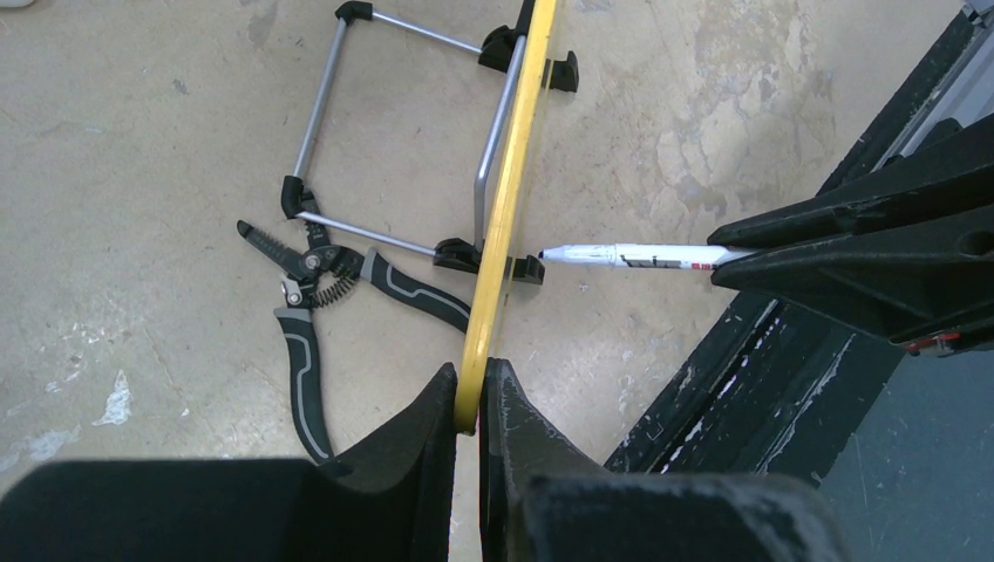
Operator: how much further does the gripper need to advance to be level with the marker at (667, 256)
Options: 127mm | 63mm | 256mm | 31mm
Robot: 63mm
Operator: Does the marker at (667, 256) lie on the left-hand or right-hand side of the gripper?
Options: left | right
Robot: right
